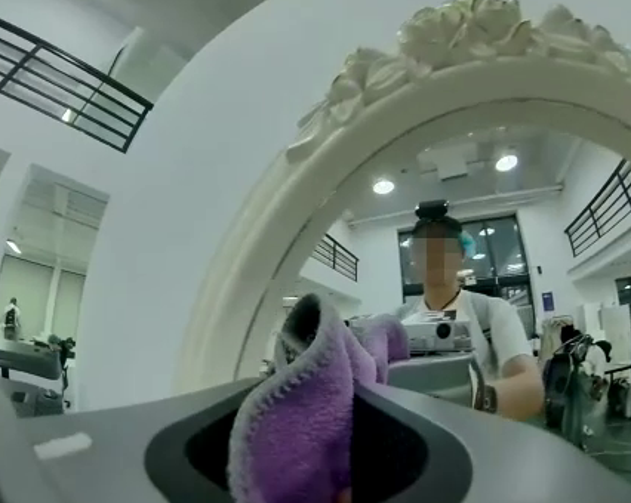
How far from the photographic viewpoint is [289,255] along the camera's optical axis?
19.0 centimetres

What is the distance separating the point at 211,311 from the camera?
0.16 meters

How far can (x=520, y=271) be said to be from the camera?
4.37 metres

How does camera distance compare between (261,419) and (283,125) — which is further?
(283,125)

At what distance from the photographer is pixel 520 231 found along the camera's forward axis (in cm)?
456.8

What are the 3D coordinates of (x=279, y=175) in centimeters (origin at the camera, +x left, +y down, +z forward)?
(2.8, -5.9, 16.9)

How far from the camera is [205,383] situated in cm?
15.7

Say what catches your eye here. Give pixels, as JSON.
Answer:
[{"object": "cloth", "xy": [291, 471]}, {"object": "mirror", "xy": [513, 243]}]

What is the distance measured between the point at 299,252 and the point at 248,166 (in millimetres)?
98

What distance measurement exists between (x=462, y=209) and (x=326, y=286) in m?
4.09

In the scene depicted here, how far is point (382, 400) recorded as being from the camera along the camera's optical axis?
0.07 meters

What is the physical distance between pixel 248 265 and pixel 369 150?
128 mm

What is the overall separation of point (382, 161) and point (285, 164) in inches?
3.11

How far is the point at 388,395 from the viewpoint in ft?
0.24

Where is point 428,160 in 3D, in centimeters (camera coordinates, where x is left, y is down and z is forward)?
(-250.2, -206.0, 457.9)

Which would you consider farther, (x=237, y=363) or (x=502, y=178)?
(x=502, y=178)

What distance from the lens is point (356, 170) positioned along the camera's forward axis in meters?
0.17

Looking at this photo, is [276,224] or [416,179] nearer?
[276,224]
